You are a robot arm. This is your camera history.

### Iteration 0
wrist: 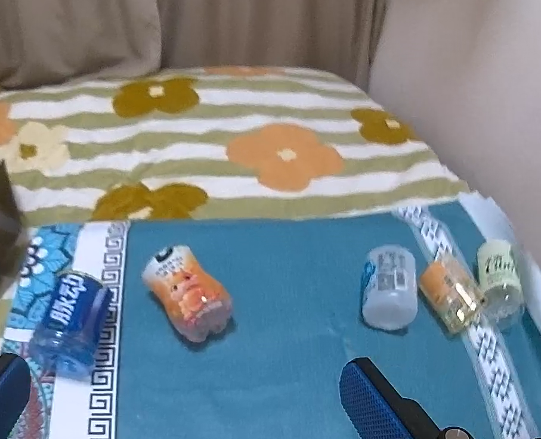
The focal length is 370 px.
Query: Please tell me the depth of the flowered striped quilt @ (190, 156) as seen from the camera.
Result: 86.1 cm
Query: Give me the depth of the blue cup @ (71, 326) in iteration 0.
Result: 26.5 cm

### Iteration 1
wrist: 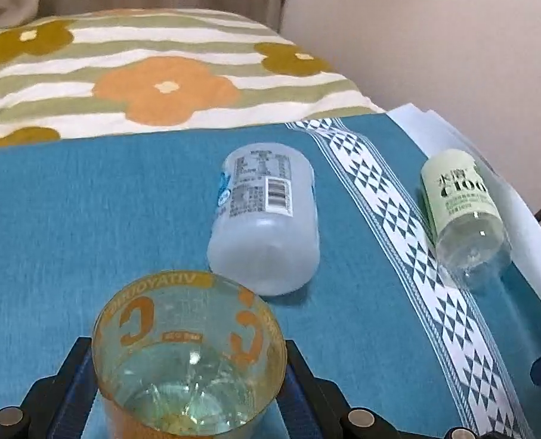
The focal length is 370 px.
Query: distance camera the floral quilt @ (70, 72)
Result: 66.3 cm
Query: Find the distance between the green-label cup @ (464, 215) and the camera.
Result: 24.7 cm
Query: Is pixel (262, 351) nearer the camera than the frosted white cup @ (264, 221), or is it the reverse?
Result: pixel (262, 351)
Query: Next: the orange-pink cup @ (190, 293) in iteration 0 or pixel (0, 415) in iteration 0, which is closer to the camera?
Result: pixel (0, 415) in iteration 0
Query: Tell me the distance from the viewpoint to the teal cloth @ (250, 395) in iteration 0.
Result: 30.9 cm

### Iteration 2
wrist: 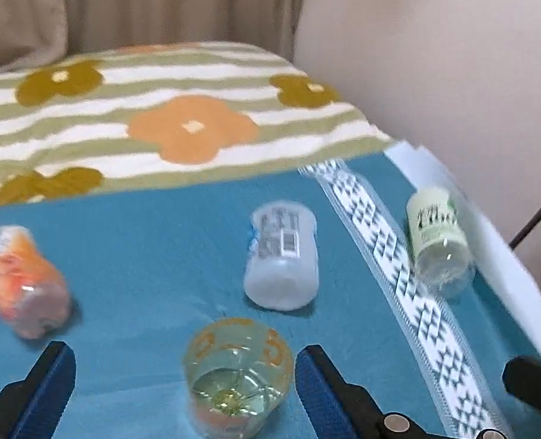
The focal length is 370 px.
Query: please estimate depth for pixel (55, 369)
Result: 8.1 cm
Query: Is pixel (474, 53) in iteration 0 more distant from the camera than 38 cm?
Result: yes
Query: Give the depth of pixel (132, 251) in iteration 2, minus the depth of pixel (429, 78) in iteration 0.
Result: -84.8 cm
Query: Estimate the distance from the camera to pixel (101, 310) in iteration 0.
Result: 30.2 cm
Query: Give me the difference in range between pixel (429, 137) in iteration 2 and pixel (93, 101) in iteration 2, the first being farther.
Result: 13.9 cm
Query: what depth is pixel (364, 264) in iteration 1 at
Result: 25.5 cm
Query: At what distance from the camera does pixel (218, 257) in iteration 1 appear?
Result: 18.6 cm
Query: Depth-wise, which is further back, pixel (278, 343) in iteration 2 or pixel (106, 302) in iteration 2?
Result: pixel (106, 302) in iteration 2
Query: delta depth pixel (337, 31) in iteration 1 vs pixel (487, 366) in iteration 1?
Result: 85.7 cm
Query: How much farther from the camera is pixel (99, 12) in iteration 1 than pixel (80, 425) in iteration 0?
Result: 71.6 cm
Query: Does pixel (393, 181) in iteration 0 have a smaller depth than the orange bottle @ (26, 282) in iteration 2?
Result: no
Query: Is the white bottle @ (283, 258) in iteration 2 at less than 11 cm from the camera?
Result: no
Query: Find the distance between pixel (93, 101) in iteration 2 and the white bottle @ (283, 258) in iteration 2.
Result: 78.7 cm
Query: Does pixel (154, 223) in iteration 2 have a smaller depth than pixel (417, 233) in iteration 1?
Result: no
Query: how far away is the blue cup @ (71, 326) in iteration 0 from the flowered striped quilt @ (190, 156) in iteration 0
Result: 64.4 cm
